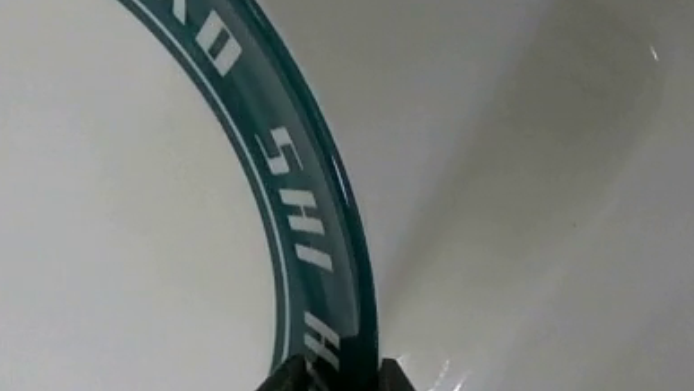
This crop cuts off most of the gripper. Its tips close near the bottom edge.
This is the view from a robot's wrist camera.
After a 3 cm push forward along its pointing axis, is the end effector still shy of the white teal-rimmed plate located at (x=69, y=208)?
yes
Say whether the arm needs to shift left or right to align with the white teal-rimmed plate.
left
